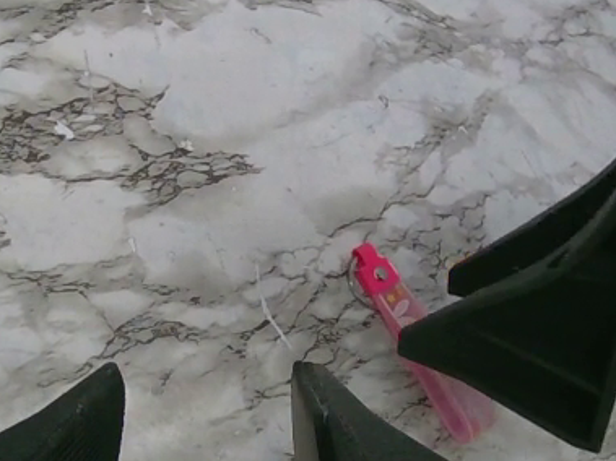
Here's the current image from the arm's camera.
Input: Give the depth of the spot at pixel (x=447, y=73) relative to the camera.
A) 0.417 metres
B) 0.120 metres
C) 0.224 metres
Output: A) 0.417 metres
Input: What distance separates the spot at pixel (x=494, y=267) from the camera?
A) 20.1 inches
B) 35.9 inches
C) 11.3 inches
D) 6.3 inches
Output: C) 11.3 inches
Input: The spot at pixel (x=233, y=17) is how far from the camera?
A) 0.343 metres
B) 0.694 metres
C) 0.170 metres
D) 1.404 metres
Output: A) 0.343 metres
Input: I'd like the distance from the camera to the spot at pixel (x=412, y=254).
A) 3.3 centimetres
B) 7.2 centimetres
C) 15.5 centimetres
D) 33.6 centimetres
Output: D) 33.6 centimetres
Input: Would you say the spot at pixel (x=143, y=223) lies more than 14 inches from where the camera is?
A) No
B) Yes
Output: A) No
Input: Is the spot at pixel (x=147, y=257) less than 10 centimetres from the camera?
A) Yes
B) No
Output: B) No
